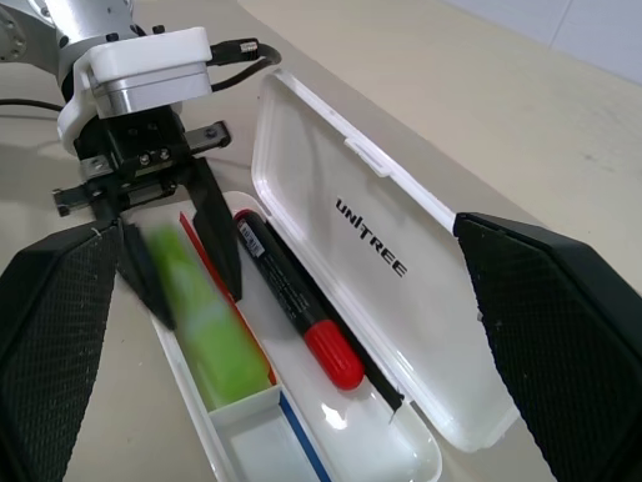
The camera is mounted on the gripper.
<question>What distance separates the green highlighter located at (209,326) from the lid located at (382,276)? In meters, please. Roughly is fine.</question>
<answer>0.09 meters</answer>
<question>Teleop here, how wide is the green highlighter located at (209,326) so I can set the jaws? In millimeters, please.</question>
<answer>31 millimeters</answer>
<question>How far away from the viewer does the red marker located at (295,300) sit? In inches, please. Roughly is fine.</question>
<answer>10 inches</answer>
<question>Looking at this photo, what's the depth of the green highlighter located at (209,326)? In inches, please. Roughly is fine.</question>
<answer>10 inches</answer>
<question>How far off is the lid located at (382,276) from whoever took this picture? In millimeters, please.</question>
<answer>237 millimeters</answer>
